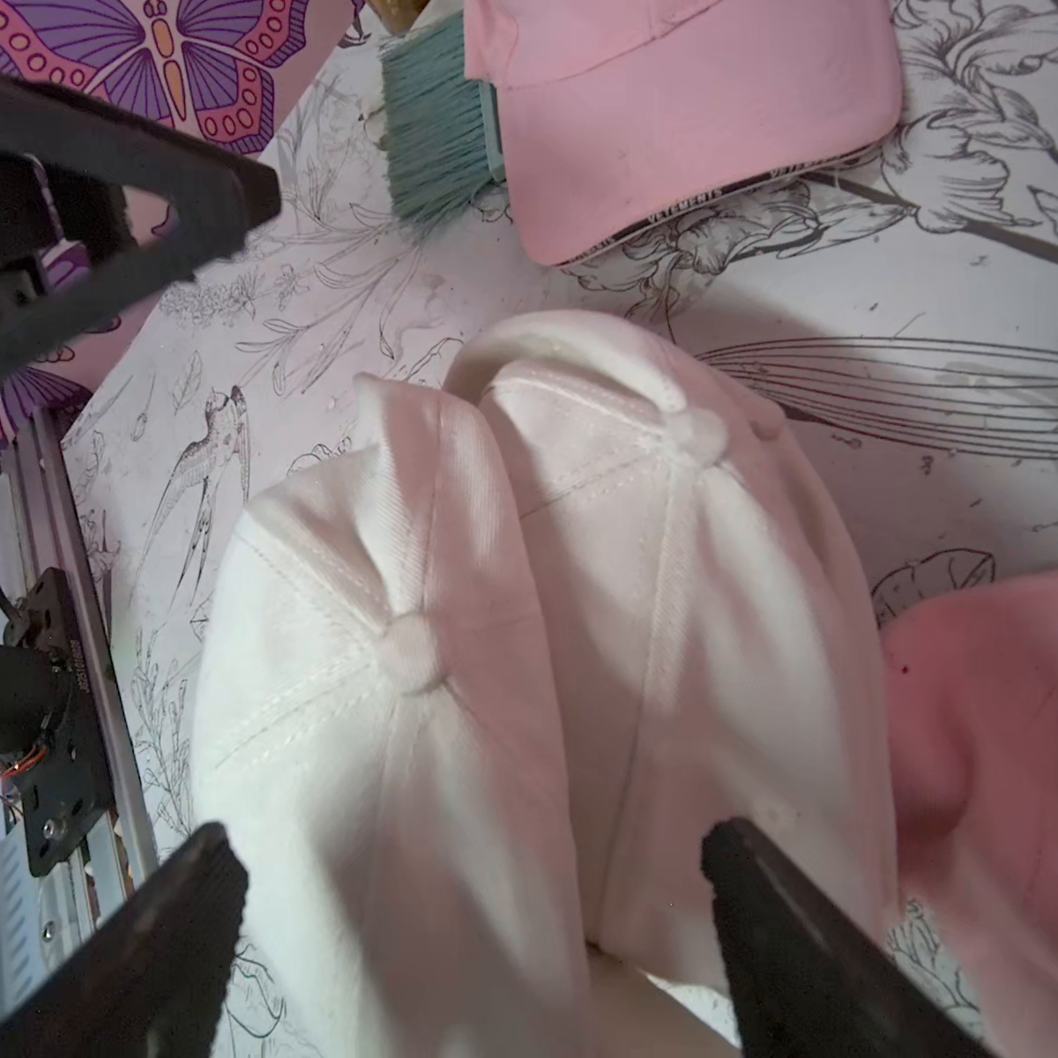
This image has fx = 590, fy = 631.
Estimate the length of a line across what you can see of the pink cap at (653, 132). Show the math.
Actual size: about 17.0 cm
Edges: (501, 132), (886, 132)
Size in pixels = 886 - 501 = 385 px
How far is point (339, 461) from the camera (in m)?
0.135
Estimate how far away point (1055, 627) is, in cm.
15.0
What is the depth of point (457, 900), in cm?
9.8
